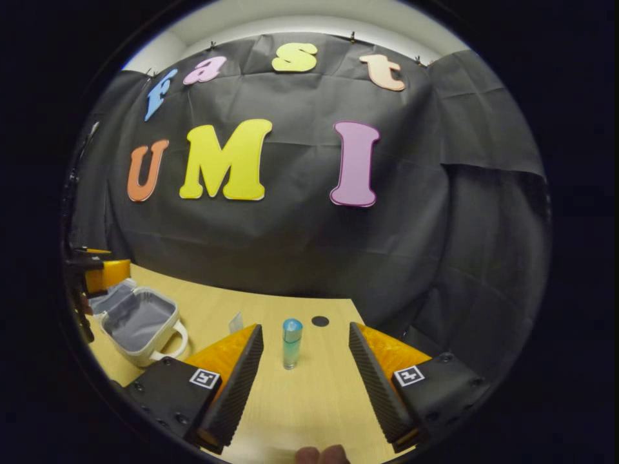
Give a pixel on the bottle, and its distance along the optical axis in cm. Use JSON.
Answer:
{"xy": [291, 343], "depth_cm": 37.9}

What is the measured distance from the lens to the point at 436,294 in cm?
86.3

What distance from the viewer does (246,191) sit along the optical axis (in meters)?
0.73

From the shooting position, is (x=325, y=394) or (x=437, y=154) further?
(x=437, y=154)

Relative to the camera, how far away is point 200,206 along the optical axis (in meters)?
0.75

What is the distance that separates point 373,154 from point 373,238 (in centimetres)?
35.9

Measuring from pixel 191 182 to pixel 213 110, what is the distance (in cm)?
36.3

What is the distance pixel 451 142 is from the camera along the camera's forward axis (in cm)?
76.1

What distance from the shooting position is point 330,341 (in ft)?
1.76

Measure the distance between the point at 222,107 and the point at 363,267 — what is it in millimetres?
941

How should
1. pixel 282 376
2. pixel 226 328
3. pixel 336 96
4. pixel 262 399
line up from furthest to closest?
pixel 336 96, pixel 226 328, pixel 282 376, pixel 262 399

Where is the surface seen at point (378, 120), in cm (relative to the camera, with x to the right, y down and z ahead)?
(27.0, -50.0, 69.3)

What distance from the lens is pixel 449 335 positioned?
2.371 ft

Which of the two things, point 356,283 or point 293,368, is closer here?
point 293,368

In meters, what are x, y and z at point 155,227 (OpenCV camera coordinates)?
(-0.689, -0.045, 0.771)

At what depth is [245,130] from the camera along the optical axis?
0.69 m

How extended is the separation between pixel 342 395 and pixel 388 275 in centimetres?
60.4

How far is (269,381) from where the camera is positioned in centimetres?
35.0
